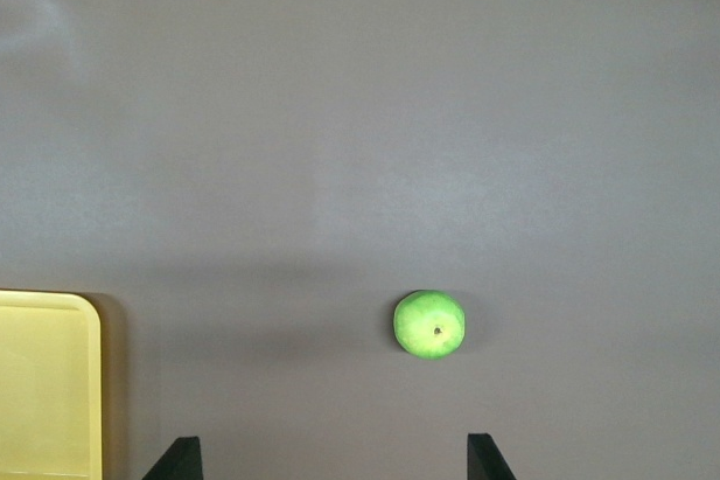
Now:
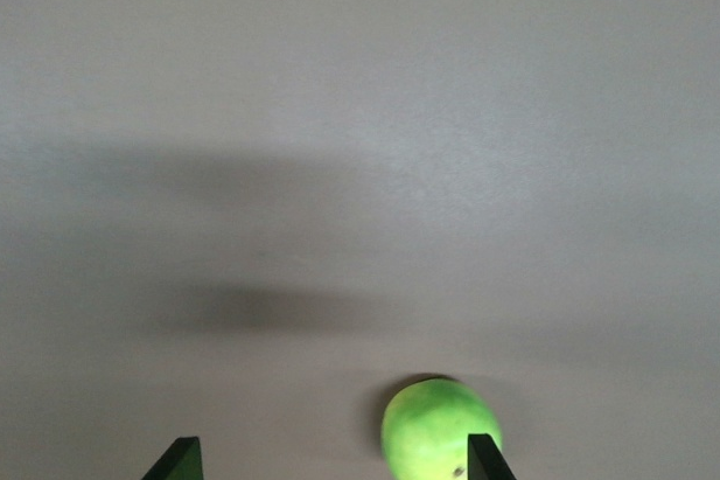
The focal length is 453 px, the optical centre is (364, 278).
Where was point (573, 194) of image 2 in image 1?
[493, 169]
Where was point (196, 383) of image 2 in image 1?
[278, 302]
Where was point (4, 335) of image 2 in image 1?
[169, 279]
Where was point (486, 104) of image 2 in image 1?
[434, 123]
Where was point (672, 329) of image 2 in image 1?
[572, 249]
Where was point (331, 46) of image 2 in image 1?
[346, 101]
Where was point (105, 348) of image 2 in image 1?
[225, 283]
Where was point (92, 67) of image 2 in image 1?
[221, 125]
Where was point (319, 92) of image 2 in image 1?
[341, 126]
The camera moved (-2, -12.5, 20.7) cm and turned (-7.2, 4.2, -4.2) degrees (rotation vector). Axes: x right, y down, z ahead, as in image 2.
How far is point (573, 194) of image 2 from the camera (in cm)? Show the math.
In image 1: (493, 169)
Lens distortion: small
With the camera's turn undone = (493, 169) rotated by (7.2, -4.2, 4.2) degrees = (472, 118)
Parallax in x = 472 − 573 = -101 px
Pixels from centre = 472 − 364 = 108 px
Depth = (focal length × move right − pixels from centre × move ahead) ÷ parallax = (453 × (-2) − 108 × 20.7) ÷ (-101) = (-906 − 2235.6) ÷ (-101) = -3141.6 ÷ (-101) = 31.1 cm
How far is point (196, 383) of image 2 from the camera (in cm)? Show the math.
In image 1: (278, 302)
Lens distortion: small
With the camera's turn undone = (278, 302) rotated by (7.2, -4.2, 4.2) degrees = (243, 237)
Parallax in y = 237 − 383 = -146 px
Pixels from centre = 237 − 278 = -41 px
Depth = (focal length × move down − pixels from centre × move ahead) ÷ parallax = (453 × (-12.5) − (-41) × 20.7) ÷ (-146) = (-5662.5 − (-848.7)) ÷ (-146) = -4813.8 ÷ (-146) = 33.0 cm
